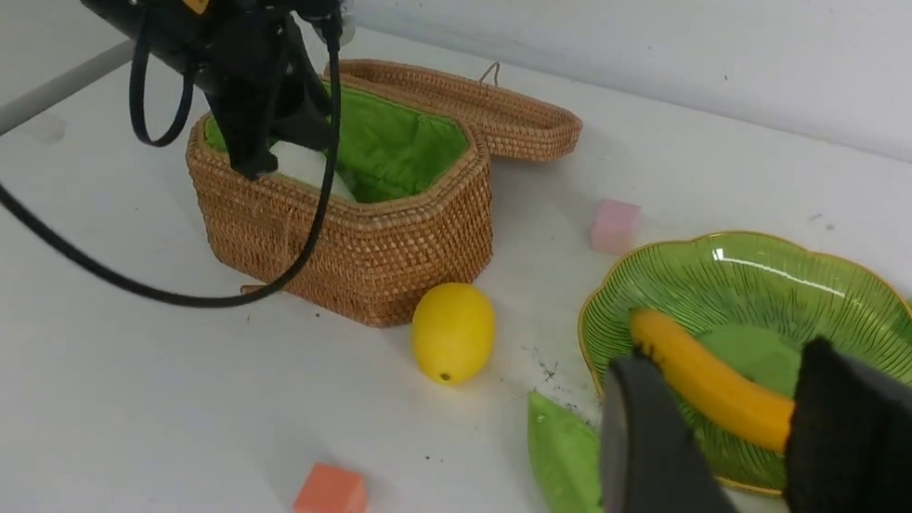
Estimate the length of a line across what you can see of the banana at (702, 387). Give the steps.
Actual span ~ 3.7 cm
Opposite edges: (691, 404), (721, 361)
Span in pixels = sqrt((721 - 691)**2 + (404 - 361)**2) = 52 px
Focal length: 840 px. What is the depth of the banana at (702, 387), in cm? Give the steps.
Distance = focal length * actual span / span in pixels = 840 * 3.7 / 52 = 59.8 cm
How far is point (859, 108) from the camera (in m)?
0.838
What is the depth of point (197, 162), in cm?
72.1
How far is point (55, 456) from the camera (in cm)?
65.4
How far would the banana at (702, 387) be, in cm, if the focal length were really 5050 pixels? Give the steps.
Distance = focal length * actual span / span in pixels = 5050 * 3.7 / 52 = 359.3 cm
